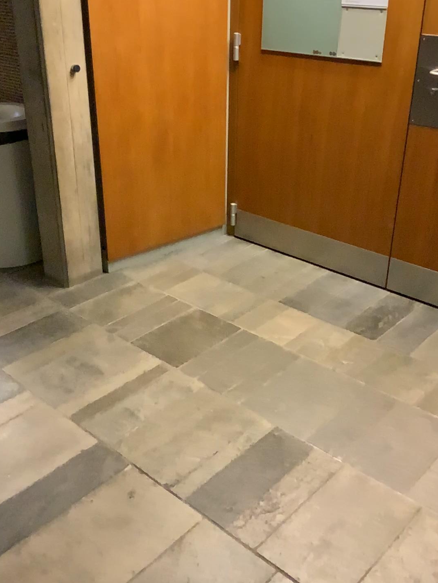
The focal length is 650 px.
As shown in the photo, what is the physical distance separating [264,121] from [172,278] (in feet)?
2.96

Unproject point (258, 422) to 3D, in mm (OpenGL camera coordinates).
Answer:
(132, -439, -2221)

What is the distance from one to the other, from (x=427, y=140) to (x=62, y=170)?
5.16ft

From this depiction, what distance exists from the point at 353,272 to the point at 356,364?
0.74 metres

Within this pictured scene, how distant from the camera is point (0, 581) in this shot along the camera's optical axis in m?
1.65

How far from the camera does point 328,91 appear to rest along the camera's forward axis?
290 centimetres

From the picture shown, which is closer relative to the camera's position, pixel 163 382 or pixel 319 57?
pixel 163 382

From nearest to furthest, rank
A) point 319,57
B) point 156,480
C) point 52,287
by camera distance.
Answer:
point 156,480, point 319,57, point 52,287

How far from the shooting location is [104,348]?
260 centimetres

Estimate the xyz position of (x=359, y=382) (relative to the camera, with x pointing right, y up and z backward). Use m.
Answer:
(0.52, -0.33, -2.43)

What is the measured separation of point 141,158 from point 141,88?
0.33 m

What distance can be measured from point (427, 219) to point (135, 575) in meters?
1.88

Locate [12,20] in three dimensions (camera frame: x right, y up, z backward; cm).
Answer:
(-84, 110, -256)

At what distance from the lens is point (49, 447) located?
2089 mm

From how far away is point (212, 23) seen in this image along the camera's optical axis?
10.0 ft

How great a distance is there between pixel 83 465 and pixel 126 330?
797 millimetres

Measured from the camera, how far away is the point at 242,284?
3.11 meters

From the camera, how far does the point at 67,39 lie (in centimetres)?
262

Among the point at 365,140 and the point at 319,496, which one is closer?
the point at 319,496

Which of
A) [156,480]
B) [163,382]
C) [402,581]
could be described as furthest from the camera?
[163,382]

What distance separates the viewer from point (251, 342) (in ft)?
8.72

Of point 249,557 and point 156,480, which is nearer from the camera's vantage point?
point 249,557

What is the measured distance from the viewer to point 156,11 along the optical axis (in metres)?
2.83
